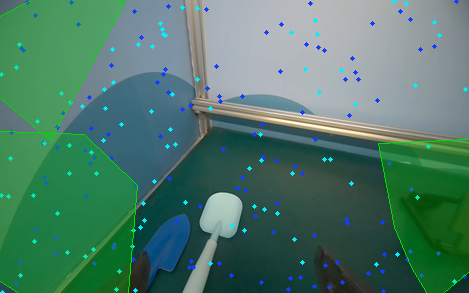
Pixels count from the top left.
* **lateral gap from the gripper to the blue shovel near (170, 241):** left by 0.10 meters
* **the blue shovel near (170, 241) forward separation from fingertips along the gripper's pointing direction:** 0.13 meters
